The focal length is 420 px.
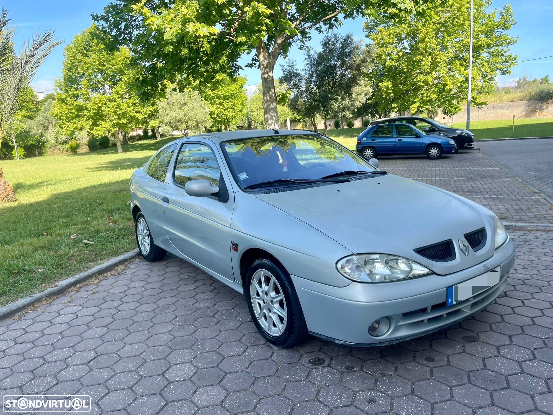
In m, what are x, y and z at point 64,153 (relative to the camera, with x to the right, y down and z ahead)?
(-27.06, -6.85, 53.06)

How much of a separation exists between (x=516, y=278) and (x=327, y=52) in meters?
30.0

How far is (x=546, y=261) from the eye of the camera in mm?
4688

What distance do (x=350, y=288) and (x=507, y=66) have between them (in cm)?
3764

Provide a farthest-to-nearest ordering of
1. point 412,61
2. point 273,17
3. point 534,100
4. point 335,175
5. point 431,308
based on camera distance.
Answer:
point 534,100 → point 412,61 → point 273,17 → point 335,175 → point 431,308

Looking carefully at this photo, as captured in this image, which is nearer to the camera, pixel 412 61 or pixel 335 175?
pixel 335 175

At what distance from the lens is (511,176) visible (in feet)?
37.2

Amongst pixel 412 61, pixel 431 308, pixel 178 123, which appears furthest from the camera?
pixel 178 123

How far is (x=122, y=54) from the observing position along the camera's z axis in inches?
1565

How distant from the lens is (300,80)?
1254 inches

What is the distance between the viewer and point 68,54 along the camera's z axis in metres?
39.2

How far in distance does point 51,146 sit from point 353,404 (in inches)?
2397

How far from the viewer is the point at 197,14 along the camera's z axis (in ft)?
37.6

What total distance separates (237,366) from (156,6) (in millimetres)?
13438

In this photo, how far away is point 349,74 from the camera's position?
3253 cm

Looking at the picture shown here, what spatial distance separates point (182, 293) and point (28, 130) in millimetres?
56768

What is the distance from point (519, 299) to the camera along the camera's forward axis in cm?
378

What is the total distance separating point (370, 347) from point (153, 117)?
46.6 metres

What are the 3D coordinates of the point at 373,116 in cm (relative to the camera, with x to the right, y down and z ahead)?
(983, -920, 4194)

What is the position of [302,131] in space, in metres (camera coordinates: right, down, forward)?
(0.30, -0.88, 4.85)

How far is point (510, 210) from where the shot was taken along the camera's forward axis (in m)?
7.20

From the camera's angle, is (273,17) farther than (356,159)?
Yes
